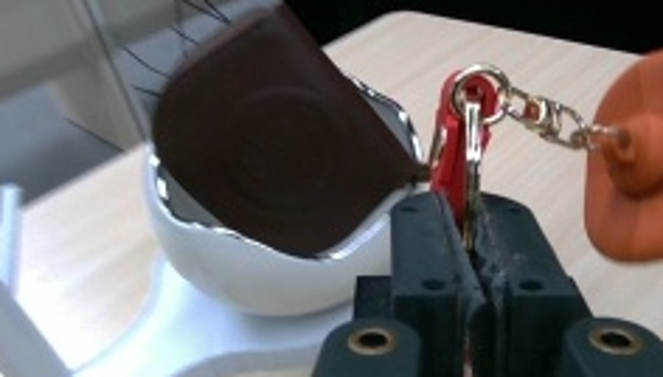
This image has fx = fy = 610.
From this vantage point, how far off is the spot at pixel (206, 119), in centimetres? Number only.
27.0
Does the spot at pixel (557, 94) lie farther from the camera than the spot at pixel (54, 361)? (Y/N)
Y
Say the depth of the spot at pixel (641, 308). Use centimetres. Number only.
28.8
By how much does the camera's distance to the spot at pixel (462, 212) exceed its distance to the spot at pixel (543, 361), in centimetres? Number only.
4.5
